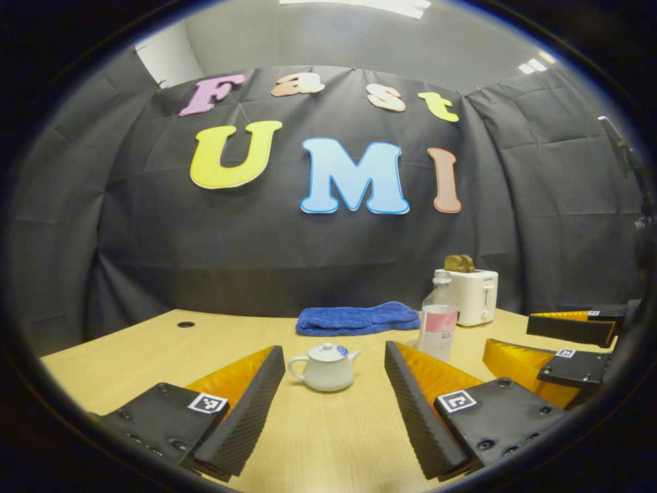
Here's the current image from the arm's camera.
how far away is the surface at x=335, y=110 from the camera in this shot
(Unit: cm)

~75.6 centimeters

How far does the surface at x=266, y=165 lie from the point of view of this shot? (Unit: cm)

~70.6 centimeters

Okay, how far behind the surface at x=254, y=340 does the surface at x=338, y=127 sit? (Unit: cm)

~27.8 centimeters

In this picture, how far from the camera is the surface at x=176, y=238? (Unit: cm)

~64.2 centimeters

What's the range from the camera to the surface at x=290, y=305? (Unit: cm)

~68.4 centimeters

